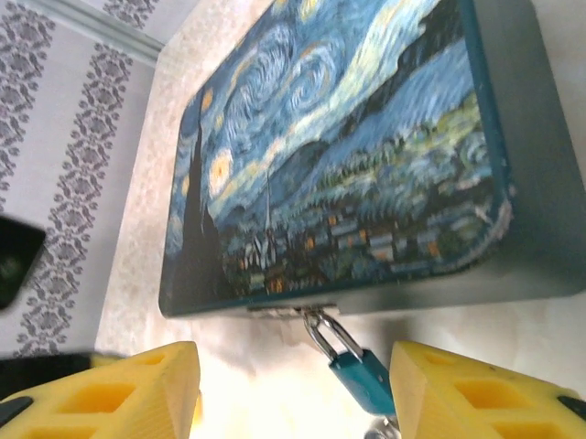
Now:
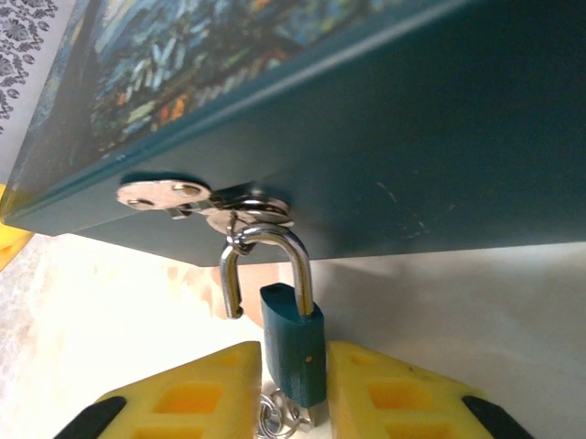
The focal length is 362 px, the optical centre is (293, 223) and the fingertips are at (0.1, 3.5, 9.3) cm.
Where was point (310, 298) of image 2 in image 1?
[358, 348]
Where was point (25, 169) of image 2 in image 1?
[174, 283]
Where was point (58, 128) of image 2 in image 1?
[194, 263]
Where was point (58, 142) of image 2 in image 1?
[198, 274]
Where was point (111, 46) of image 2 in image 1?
[222, 219]
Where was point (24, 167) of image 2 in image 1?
[172, 281]
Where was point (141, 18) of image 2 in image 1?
[241, 212]
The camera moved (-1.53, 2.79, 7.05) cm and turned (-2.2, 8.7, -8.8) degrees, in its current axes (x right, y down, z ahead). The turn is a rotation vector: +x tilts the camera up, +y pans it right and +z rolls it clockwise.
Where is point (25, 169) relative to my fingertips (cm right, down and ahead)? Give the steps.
Match in image 1: (174, 283)
Lens distortion: small
With the camera's turn undone = (174, 283) rotated by (2.2, -8.7, 8.8) degrees = (103, 248)
Disparity in y = 248 - 169 = 79 px
Pixels from centre = 248 - 223 = 25 px
Depth = (focal length * move down - pixels from centre * move ahead) / disparity = (362 * 2.79 - 25 * 7.05) / 79 = (1009.98 - 176.25) / 79 = 833.73 / 79 = 10.6 cm
Right of the camera ~ -8.0 cm
Down from the camera ~ -1.6 cm
Offset = (right, down, depth) - fingertips = (-8.0, -1.6, 10.6) - (0.1, 3.5, 9.3) = (-8.1, -5.1, 1.3) cm
Between the fingers? no
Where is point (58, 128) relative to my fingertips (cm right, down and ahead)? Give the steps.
Match in image 1: (194, 263)
Lens distortion: small
With the camera's turn undone = (194, 263) rotated by (2.2, -8.7, 8.8) degrees = (128, 230)
Disparity in y = 230 - 128 = 102 px
Pixels from centre = 230 - 223 = 7 px
Depth = (focal length * move down - pixels from centre * move ahead) / disparity = (362 * 2.79 - 7 * 7.05) / 102 = (1009.98 - 49.35) / 102 = 960.63 / 102 = 9.4 cm
Right of the camera = (x - centre x) * depth / focal length = (58 - 293) * 9.4 / 362 = -6.1 cm
Down from the camera = (y - centre y) * depth / focal length = (128 - 223) * 9.4 / 362 = -2.5 cm
Offset = (right, down, depth) - fingertips = (-6.1, -2.5, 9.4) - (0.1, 3.5, 9.3) = (-6.2, -6.0, 0.1) cm
Between the fingers? no
